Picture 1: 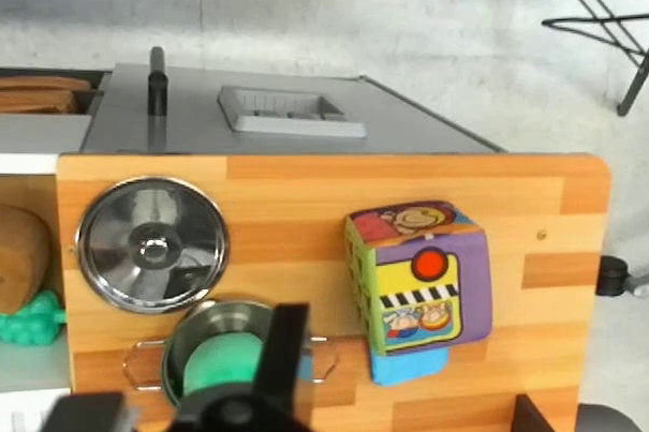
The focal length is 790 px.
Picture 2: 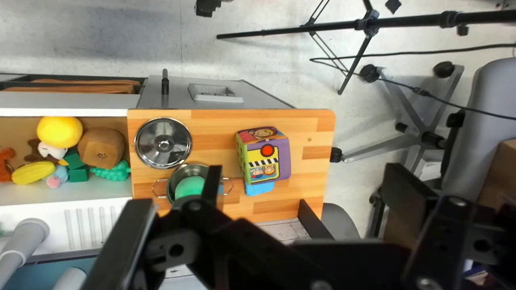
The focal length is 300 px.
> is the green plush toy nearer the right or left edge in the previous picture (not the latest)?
left
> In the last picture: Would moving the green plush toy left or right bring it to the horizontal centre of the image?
right
